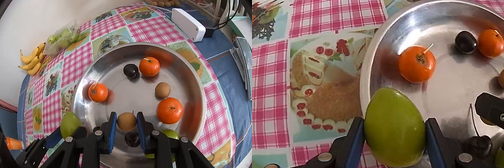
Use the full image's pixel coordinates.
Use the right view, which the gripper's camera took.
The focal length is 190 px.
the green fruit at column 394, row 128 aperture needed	3.6 centimetres
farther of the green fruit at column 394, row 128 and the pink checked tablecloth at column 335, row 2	the pink checked tablecloth
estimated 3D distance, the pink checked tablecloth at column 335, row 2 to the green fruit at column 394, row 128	19.0 centimetres
